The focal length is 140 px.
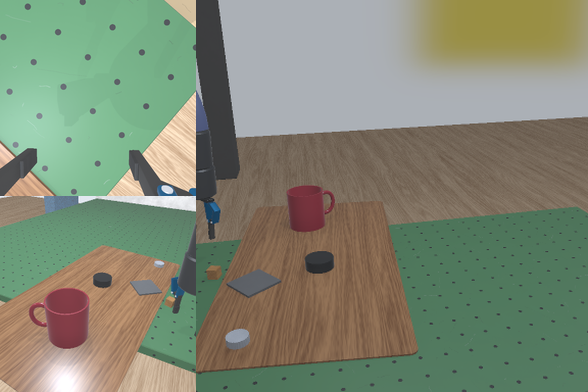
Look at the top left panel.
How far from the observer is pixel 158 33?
0.496 feet

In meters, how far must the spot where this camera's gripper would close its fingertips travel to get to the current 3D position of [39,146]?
0.071

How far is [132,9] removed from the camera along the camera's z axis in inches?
5.92

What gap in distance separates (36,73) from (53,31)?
48 millimetres

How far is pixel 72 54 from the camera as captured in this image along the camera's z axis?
0.152m

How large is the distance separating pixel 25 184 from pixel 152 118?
0.154 metres

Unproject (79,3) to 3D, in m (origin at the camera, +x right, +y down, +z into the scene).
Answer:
(-0.019, -0.099, 0.150)

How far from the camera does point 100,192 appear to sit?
0.157 meters

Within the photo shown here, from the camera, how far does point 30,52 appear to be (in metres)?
0.152

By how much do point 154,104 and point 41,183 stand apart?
0.486 ft

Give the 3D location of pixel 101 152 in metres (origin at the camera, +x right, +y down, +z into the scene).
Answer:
(0.004, 0.060, 0.156)

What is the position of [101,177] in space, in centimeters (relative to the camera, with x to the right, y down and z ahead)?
(0.4, 8.7, 15.7)

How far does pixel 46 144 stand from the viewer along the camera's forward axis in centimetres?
15.5

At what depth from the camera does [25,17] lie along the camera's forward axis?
0.150 m

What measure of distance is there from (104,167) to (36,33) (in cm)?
16.1

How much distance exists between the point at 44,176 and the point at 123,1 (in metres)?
0.206

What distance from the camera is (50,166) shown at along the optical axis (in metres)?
0.156

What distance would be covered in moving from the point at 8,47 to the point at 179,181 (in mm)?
1011

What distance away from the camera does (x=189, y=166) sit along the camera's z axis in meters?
0.806
